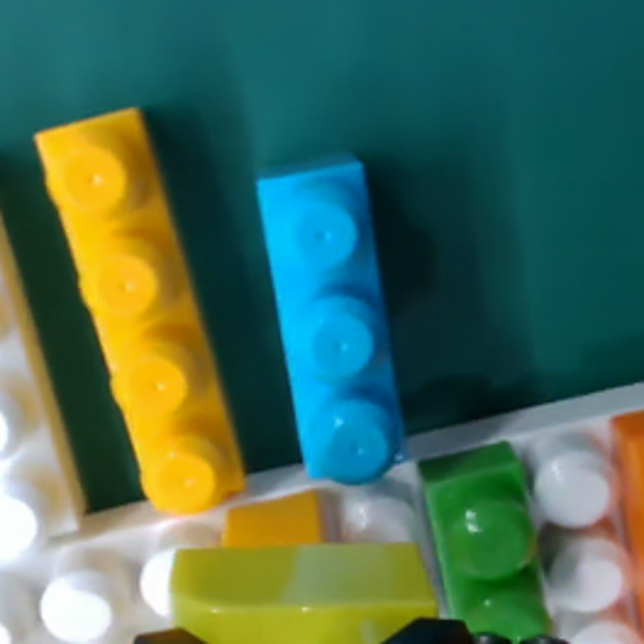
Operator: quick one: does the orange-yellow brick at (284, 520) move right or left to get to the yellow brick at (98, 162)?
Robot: left
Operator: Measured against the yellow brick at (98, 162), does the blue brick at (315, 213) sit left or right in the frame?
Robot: right
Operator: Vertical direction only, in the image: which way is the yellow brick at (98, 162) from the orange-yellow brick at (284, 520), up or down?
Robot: up
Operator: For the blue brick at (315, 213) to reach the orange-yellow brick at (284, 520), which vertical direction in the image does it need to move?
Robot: down
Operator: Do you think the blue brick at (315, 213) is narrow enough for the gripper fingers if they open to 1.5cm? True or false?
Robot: false
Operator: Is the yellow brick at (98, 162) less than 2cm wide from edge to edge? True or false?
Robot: false
